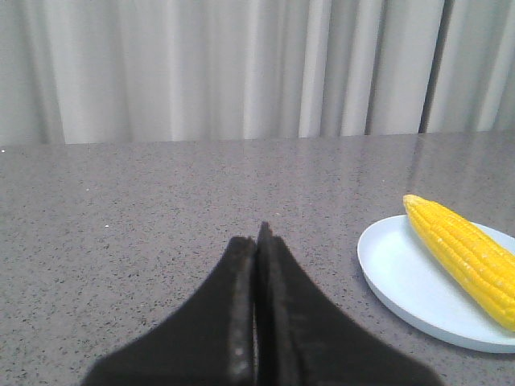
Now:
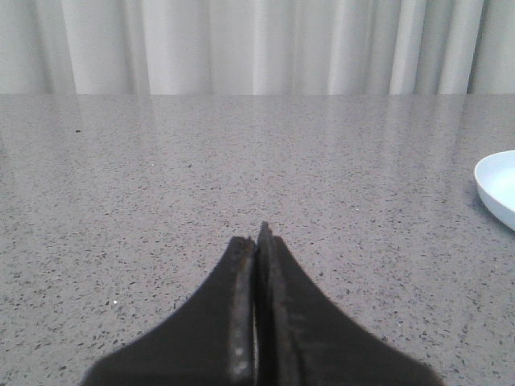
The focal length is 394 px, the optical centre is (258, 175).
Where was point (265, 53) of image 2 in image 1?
[182, 102]
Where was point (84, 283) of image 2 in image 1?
out of view
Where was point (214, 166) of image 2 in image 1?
[132, 244]
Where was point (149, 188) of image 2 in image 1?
[66, 281]
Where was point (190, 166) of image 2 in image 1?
[108, 246]
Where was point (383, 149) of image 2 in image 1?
[289, 212]
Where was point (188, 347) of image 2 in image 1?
on the gripper
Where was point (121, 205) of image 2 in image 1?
[38, 307]
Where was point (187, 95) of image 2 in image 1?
[105, 143]
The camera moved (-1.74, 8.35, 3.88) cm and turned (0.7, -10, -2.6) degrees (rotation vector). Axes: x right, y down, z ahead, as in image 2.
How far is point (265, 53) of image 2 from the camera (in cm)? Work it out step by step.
In image 1: (182, 102)
Lens distortion: small
With the camera's turn undone = (182, 102) rotated by (-0.7, 10, 2.6) degrees = (255, 106)
Disparity in y = 106 - 53 = 53 px
Pixels from centre = 106 - 175 = -69 px
Depth = (focal length · move down - pixels from centre · move ahead) / disparity = (394 · 8.35 - (-69) · 3.88) / 53 = (3289.9 - (-267.72)) / 53 = 3557.62 / 53 = 67.1 cm
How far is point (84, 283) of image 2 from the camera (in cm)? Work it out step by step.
In image 1: out of view, so can't triangulate
Depth by eye ≈ 23.6 cm
